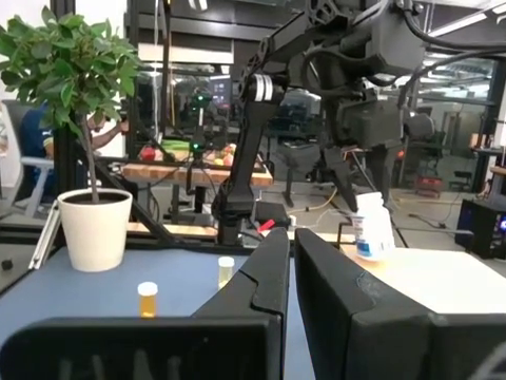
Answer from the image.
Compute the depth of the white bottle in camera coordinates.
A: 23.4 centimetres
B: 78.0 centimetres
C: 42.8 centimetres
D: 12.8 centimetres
C
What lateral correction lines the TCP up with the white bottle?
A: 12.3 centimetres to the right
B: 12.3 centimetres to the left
A
